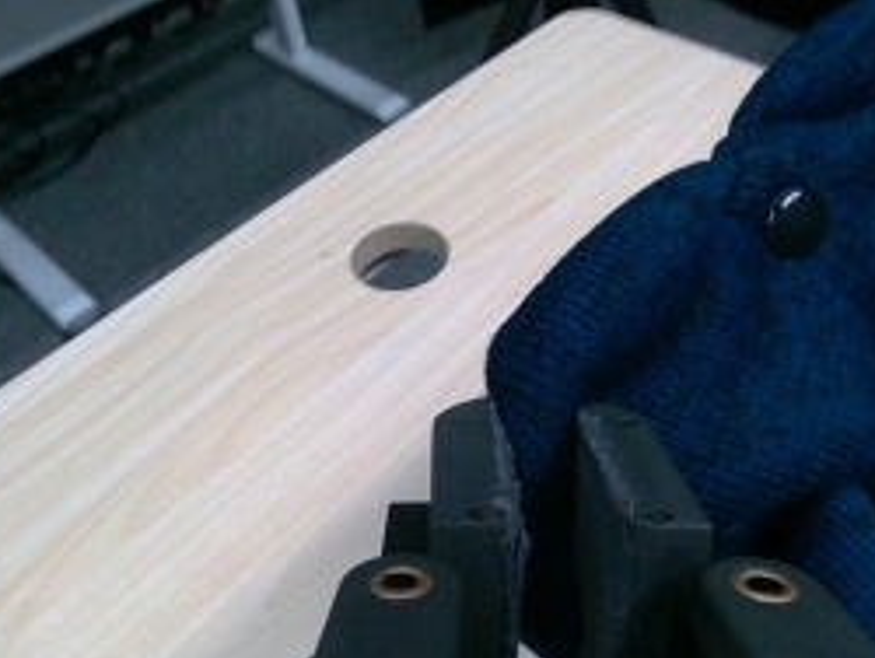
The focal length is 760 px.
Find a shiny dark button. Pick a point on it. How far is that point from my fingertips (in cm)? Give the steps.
Where the fingertips would meet: at (533, 467), depth ≈ 11.4 cm
Shiny dark button: at (796, 215), depth ≈ 11.4 cm
Ahead = object depth - fingertip depth = 11.4 - 11.4 = 0.0 cm
Right of the fingertips ≈ 4.0 cm
Down from the fingertips ≈ -3.8 cm
Distance = √(ahead² + right² + down²) = √(0.0² + 4.0² + (-3.8)²) = 5.5 cm
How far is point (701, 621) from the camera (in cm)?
6.7
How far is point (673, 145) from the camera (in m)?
0.419
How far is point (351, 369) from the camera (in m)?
0.343
